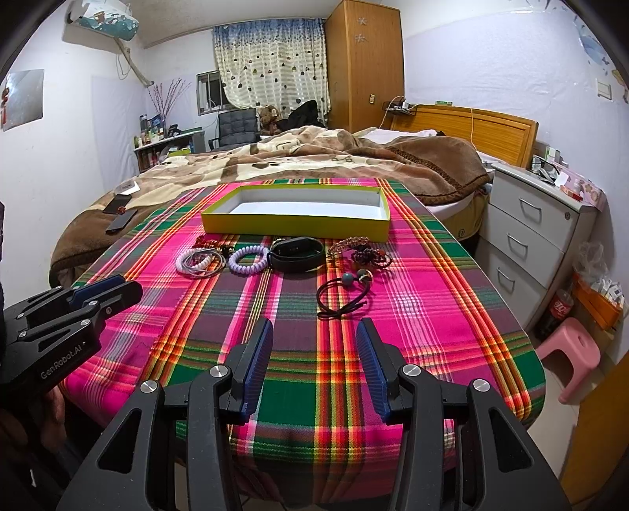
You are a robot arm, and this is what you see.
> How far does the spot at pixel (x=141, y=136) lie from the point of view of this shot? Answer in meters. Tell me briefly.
Somewhere near 1.91m.
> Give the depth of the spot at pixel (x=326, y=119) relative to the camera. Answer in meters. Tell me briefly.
2.48m.
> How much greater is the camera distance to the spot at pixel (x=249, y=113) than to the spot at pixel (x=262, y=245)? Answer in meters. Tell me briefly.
The spot at pixel (x=249, y=113) sits 1.93m further back.
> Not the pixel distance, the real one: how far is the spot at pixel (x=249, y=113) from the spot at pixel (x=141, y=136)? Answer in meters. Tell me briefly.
Estimated: 1.27m.
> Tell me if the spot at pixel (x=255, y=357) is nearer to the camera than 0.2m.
Yes.
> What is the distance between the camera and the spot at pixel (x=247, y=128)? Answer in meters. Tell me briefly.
The spot at pixel (x=247, y=128) sits about 2.32m away.
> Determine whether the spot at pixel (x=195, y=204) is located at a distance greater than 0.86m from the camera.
No.
